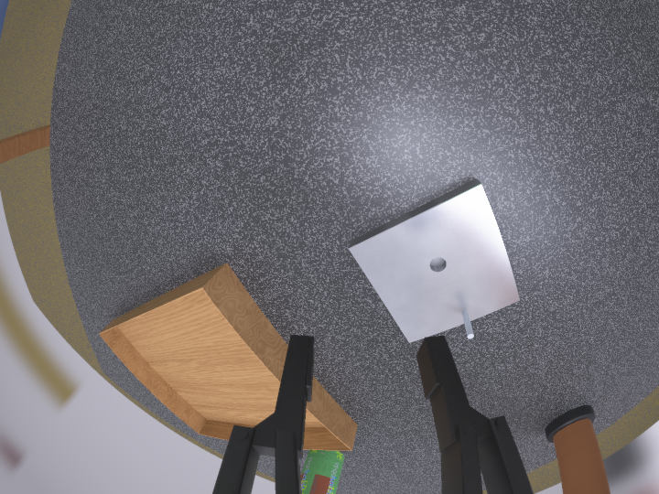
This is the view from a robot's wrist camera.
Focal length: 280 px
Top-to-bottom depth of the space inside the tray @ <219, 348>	0.040 m
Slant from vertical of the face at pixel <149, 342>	90 degrees
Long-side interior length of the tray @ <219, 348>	0.353 m
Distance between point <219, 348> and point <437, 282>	0.272 m
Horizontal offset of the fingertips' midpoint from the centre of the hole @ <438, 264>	0.041 m
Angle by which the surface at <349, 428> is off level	90 degrees
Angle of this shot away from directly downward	30 degrees
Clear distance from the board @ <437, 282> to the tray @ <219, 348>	0.118 m
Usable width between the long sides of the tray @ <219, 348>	0.286 m
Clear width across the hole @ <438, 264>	0.012 m
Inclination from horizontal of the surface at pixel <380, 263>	0 degrees
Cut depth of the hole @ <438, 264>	0.008 m
